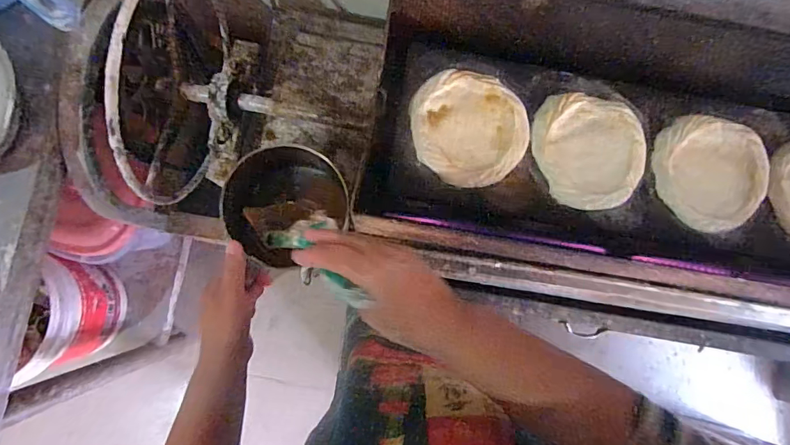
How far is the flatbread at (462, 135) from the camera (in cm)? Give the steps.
Edge pixels: (410, 129), (530, 129)
True size ≈ 14.3 cm
Apparent size = 530 - 410 = 120 px
Focal length ≈ 450 px
Depth = focal length · true size / apparent size = 450 · 14.3 / 120 = 53.6 cm
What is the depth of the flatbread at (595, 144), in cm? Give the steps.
Edge pixels: (584, 93), (584, 210)
True size ≈ 14.3 cm
Apparent size = 210 - 93 = 117 px
Depth = focal length · true size / apparent size = 450 · 14.3 / 117 = 55.0 cm
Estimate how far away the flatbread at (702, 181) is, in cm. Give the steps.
Edge pixels: (650, 167), (770, 167)
True size ≈ 14.6 cm
Apparent size = 770 - 650 = 120 px
Depth = focal length · true size / apparent size = 450 · 14.6 / 120 = 54.8 cm
